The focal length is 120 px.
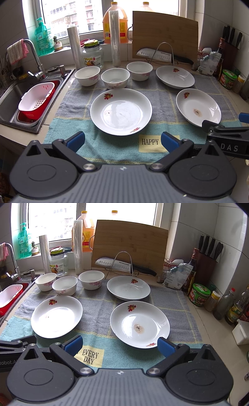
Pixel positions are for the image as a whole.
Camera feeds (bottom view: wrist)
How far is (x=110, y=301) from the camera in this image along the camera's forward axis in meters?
0.443

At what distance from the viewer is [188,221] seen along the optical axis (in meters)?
0.403

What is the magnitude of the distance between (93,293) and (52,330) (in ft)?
0.751

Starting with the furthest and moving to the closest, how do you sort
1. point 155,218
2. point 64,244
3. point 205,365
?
point 64,244 → point 155,218 → point 205,365

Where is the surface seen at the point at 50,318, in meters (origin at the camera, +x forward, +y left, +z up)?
(0.340, 0.237, -0.029)

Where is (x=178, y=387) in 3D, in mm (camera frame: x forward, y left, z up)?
(40, -27, -35)

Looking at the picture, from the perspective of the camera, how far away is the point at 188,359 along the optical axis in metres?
0.079

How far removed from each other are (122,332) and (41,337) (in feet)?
0.837

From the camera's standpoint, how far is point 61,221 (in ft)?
1.790

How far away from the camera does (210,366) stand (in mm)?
48

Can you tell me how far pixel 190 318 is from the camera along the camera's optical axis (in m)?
0.409

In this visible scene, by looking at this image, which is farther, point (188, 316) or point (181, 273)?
point (181, 273)

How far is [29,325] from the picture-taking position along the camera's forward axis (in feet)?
1.020

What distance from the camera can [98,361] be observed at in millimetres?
270

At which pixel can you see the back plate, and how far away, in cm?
(128, 288), 51.4 cm

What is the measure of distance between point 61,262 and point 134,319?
1.543 ft

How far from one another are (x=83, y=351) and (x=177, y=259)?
63.8cm

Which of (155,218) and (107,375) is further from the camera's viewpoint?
(155,218)
